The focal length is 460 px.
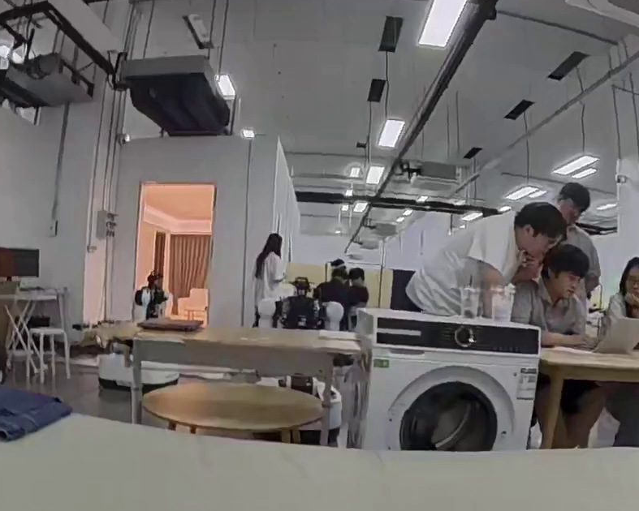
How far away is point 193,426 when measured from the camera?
1463mm

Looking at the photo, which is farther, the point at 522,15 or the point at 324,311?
the point at 522,15

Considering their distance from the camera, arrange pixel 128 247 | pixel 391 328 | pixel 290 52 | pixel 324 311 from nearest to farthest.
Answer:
pixel 391 328 → pixel 324 311 → pixel 128 247 → pixel 290 52

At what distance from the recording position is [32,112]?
5637 mm

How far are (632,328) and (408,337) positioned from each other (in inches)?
48.45

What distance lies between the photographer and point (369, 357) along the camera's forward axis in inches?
57.20

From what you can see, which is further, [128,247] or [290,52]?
[290,52]

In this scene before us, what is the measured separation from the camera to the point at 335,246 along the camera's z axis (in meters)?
8.46

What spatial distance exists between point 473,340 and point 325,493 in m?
0.90

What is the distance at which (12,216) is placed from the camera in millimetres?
4945

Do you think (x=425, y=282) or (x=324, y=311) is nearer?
(x=425, y=282)

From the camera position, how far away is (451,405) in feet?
4.75

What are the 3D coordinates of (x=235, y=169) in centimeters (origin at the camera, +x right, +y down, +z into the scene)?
(-116.9, -123.6, 646.5)

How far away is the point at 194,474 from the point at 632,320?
197.7 cm

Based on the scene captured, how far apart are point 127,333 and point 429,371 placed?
3.369 ft

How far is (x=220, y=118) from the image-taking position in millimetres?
6197

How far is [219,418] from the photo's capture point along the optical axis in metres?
1.55

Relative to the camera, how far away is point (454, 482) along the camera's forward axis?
2.509 feet

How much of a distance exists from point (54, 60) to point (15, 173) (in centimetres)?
151.6

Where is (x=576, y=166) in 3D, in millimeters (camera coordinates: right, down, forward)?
(4435, -1685, 7307)

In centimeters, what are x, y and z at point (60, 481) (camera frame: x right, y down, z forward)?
(-40.5, 34.3, 58.3)

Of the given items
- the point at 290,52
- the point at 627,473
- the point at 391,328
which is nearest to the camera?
the point at 627,473

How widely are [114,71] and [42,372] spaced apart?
393.0cm
